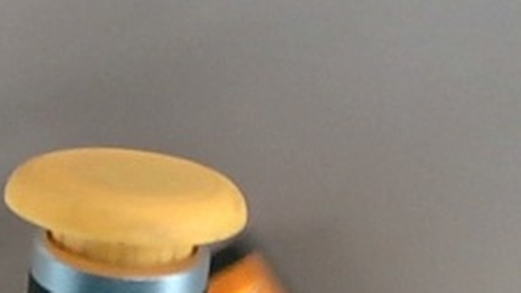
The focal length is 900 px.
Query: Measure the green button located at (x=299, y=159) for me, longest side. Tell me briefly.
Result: I don't see the green button anywhere in the frame.
